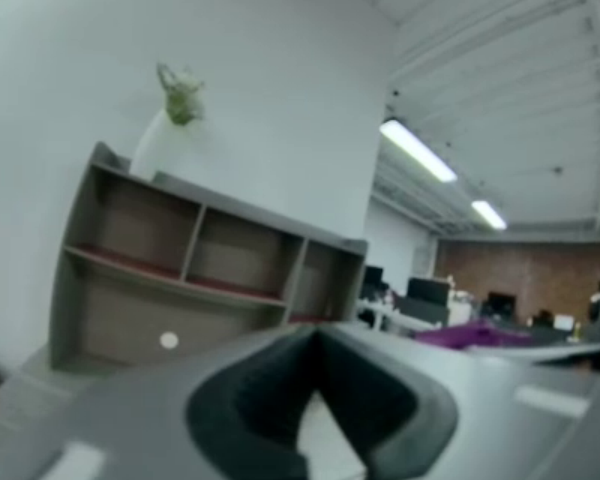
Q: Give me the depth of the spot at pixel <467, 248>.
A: About 483.2 cm
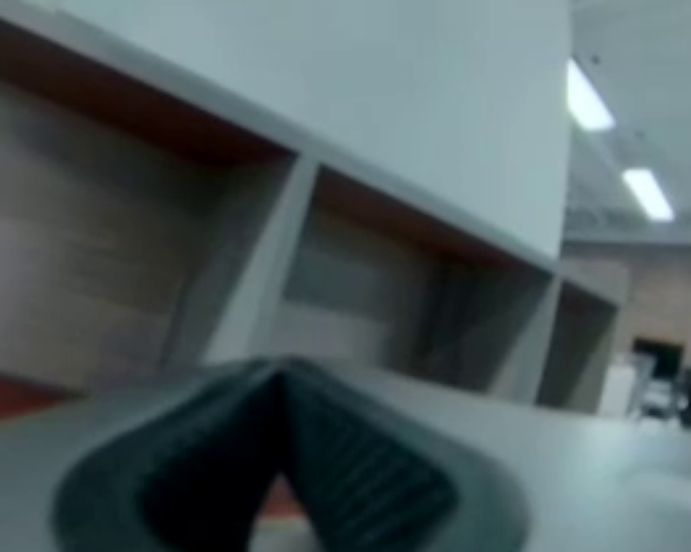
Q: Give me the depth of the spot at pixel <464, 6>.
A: About 47.4 cm
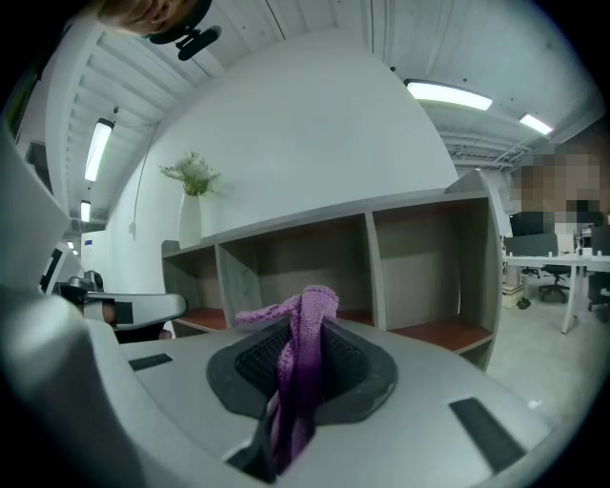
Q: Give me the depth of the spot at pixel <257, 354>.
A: About 6.5 cm
